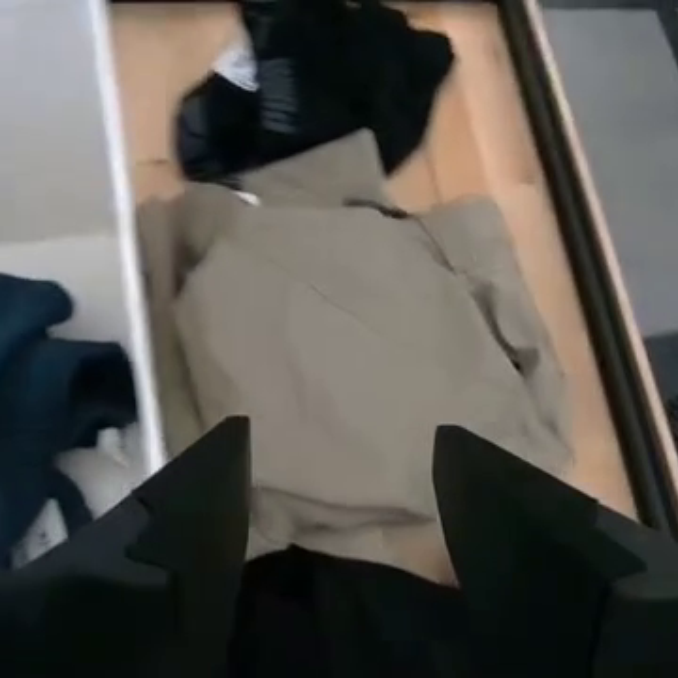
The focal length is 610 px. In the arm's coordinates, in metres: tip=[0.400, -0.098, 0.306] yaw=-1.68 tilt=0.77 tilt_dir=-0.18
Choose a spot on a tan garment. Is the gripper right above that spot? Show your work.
Tan garment: pixel (347, 326)
Going straight down, the gripper lands at: (278, 556)
Gap right in the picture ≈ 0.041 m
Gap up in the picture ≈ 0.134 m
Picture right, in the arm's axes = (cos(yaw), sin(yaw)) = (cos(-1.68), sin(-1.68)) = (-0.109, -0.994)
Picture up, in the arm's axes = (-sin(yaw), cos(yaw)) = (0.994, -0.109)
Move = gap right × picture right + gap up × picture up = 0.041 × (-0.109, -0.994) + 0.134 × (0.994, -0.109) = (0.129, -0.055) m
Goal = tip + move = (0.400, -0.098) + (0.129, -0.055) = (0.529, -0.153) m
Distance to move = √(0.129² + (-0.055)²) = 0.140 m
Lined up (within 0.02 m)? 0.140 ≥ 0.02, so no
